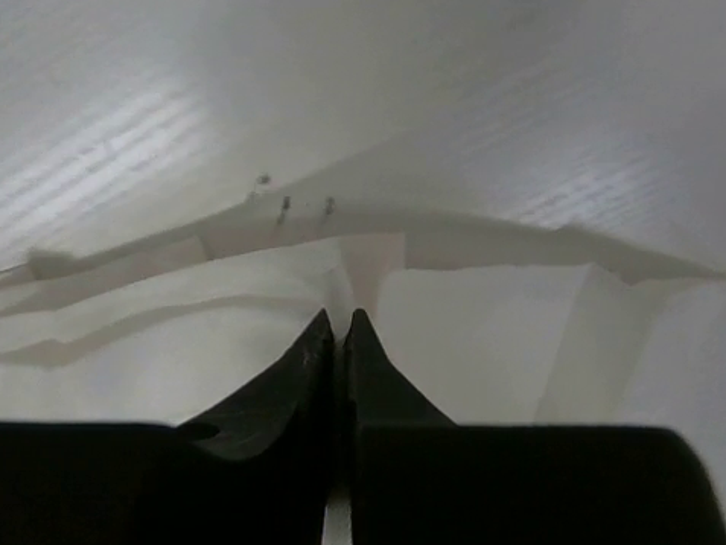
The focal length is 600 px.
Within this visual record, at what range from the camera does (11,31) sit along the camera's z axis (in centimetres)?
15.9

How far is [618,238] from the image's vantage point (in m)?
0.20

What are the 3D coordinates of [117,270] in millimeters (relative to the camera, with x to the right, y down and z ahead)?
(-78, -1, 190)

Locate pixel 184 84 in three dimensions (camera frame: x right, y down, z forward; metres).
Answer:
(-0.051, -0.054, 0.169)

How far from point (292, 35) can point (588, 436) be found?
0.16 m

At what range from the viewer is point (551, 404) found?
231 mm

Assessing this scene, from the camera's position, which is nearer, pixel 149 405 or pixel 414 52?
pixel 414 52

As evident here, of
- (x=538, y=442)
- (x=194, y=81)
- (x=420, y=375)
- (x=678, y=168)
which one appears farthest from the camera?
(x=420, y=375)

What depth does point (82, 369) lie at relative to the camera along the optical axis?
8.04 inches

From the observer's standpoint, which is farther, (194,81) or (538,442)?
(194,81)

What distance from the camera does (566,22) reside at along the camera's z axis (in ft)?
0.56

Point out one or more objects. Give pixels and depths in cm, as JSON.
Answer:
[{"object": "raised hem", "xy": [475, 285], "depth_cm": 20.6}]

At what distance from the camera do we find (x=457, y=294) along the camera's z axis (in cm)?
20.7

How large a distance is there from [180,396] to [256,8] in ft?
0.43

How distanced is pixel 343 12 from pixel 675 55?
103mm

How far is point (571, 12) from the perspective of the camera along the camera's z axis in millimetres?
171

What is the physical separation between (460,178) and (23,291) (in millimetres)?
144

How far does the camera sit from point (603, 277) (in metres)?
0.21
